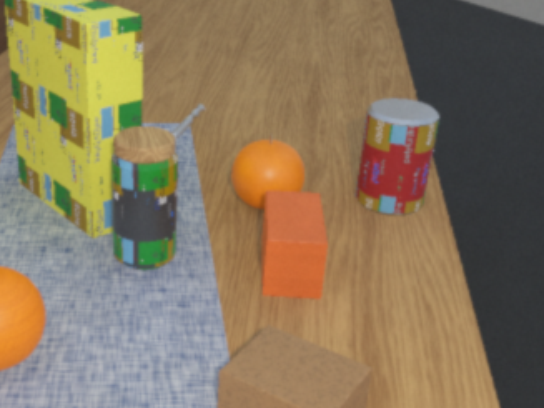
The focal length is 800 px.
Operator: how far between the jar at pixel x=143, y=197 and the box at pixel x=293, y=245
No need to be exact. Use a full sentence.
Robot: The actual distance between the jar at pixel x=143, y=197 and the box at pixel x=293, y=245 is close to 14 centimetres.
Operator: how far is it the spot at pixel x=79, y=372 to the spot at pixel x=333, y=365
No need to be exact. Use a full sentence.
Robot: A straight line from the spot at pixel x=79, y=372 to the spot at pixel x=333, y=365 would be 19 centimetres long.
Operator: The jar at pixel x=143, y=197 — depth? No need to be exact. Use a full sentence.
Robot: From the lens, the jar at pixel x=143, y=197 is about 70 centimetres away.
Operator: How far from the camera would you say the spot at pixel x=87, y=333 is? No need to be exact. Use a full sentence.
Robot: The distance from the camera to the spot at pixel x=87, y=333 is 65 centimetres.
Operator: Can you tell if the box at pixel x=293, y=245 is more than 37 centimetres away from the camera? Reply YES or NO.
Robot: YES
